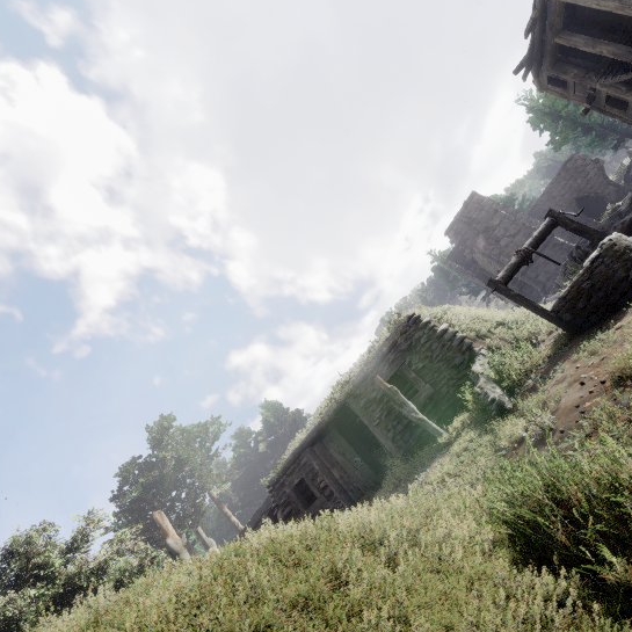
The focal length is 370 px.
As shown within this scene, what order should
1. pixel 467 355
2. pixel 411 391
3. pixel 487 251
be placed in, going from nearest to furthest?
1. pixel 467 355
2. pixel 411 391
3. pixel 487 251

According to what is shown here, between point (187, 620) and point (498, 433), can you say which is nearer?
point (187, 620)

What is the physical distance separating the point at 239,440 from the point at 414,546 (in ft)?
168

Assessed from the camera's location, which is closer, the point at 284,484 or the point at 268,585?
the point at 268,585

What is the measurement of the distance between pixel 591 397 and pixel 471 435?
9.00 feet

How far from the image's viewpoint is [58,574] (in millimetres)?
11105

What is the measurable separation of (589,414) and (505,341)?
641 cm

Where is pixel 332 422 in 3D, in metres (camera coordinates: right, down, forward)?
(0.55, 3.67, 12.62)

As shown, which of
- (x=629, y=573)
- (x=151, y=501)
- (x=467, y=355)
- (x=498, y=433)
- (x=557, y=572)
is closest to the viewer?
(x=629, y=573)

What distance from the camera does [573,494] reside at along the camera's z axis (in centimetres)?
291

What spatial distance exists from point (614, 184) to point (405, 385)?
25097mm

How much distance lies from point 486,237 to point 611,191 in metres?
12.4

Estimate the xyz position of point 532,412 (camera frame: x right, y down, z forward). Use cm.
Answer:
(337, 151, 583)

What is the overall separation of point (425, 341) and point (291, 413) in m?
46.3

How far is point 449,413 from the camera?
10.2m

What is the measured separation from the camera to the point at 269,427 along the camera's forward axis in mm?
51197

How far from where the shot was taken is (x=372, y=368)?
36.7ft

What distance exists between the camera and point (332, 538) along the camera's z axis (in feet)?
9.39

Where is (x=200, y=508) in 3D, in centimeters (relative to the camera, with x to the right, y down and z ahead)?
(-920, 1531, 2885)

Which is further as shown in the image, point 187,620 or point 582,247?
point 582,247

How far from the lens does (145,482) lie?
28.8 m

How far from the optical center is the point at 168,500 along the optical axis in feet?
97.1

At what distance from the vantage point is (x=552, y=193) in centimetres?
3045
